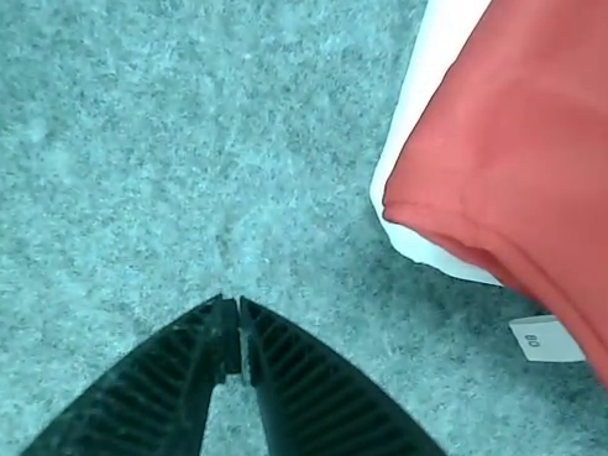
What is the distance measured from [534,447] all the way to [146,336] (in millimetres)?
134

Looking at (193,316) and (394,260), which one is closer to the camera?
(193,316)

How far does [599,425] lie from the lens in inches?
7.61

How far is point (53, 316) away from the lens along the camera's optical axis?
159 mm

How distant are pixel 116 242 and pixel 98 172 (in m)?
0.02

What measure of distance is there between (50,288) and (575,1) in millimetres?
147

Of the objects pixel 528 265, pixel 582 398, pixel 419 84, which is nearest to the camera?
pixel 528 265

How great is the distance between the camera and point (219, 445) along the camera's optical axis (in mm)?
176

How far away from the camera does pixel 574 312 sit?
0.12m

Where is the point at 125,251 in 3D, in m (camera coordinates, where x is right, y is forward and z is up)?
(-0.051, 0.157, -0.007)

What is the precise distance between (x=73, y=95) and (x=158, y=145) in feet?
0.08

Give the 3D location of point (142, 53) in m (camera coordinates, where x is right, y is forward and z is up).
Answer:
(-0.042, 0.145, 0.045)

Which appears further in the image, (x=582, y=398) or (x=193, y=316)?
(x=582, y=398)

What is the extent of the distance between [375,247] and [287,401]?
0.244 feet

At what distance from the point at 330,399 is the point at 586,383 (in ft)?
0.41

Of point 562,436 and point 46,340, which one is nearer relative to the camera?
point 46,340

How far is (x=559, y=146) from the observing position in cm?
11.3

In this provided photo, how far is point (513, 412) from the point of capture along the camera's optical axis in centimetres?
18.8

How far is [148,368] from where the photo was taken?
0.349 ft

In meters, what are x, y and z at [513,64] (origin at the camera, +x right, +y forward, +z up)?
(0.042, 0.116, 0.033)

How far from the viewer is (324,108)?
154 millimetres

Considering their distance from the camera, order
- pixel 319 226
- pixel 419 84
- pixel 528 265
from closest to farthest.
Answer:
pixel 528 265
pixel 419 84
pixel 319 226

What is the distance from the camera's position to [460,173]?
11.1 centimetres
